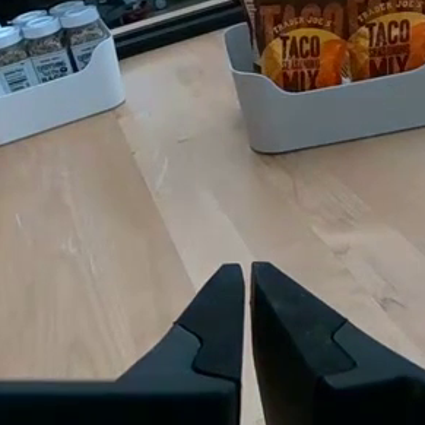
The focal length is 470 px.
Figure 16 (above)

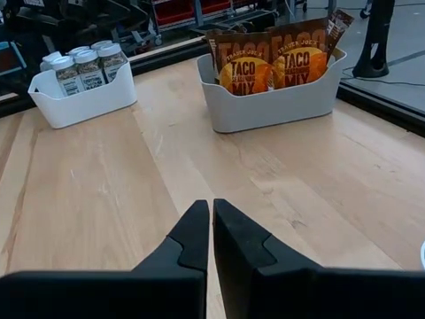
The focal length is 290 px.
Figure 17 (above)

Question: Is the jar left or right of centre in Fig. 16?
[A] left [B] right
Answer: [A]

